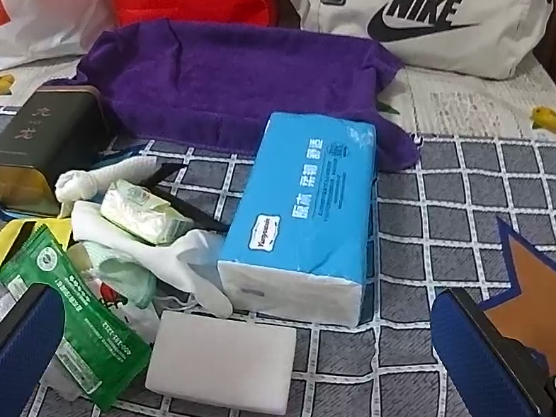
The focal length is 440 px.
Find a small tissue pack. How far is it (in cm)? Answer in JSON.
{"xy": [143, 214], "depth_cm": 27.7}
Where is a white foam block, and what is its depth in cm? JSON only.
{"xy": [224, 362], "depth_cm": 22.5}
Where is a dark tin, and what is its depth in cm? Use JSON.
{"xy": [44, 143], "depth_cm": 34.2}
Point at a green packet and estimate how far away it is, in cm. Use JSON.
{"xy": [76, 320], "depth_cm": 25.5}
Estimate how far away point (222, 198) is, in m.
0.369
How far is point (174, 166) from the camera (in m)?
0.397
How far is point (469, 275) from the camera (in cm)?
28.9
